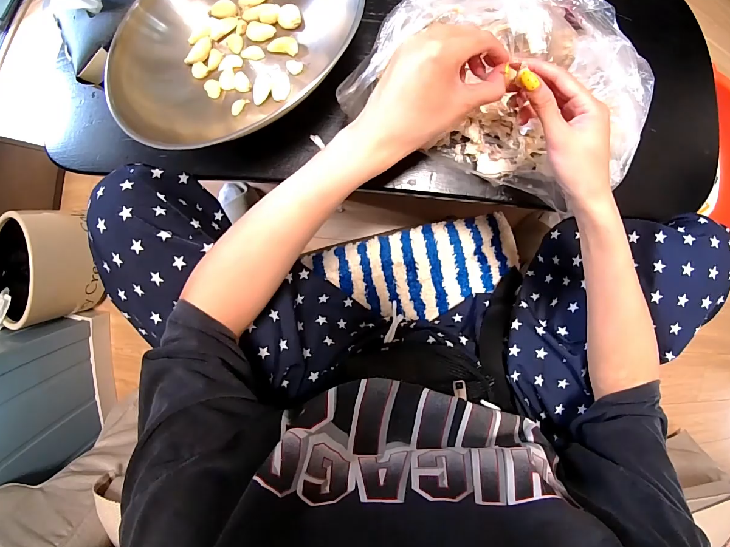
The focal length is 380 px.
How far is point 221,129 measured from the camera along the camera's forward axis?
337 millimetres

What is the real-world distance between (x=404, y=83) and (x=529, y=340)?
11.78 inches

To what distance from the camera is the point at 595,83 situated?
0.256 meters

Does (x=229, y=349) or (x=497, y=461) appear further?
(x=229, y=349)

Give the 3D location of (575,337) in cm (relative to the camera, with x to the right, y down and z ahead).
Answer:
(22.2, 6.6, 34.7)

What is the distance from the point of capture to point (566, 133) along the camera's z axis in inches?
9.12

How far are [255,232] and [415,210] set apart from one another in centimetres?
57.4

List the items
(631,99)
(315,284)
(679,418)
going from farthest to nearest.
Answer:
(679,418) > (315,284) > (631,99)

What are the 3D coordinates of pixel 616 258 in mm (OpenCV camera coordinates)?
(200, -16, 251)

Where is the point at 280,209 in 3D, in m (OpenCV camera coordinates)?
(-0.060, -0.045, 0.257)

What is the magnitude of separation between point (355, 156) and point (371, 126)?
23 mm

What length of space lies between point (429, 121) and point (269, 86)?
0.629 feet

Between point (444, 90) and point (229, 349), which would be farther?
point (229, 349)

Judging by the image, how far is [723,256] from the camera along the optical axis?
0.794ft

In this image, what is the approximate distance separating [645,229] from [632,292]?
96 mm

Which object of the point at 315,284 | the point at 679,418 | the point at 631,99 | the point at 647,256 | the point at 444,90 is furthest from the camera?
the point at 679,418

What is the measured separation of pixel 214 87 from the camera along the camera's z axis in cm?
33.7

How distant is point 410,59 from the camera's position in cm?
21.3

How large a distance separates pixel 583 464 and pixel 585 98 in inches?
11.82

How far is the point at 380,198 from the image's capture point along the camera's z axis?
77.7 centimetres

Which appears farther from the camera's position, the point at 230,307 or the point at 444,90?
the point at 230,307

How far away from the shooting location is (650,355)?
26.5cm

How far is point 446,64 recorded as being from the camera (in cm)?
20.4
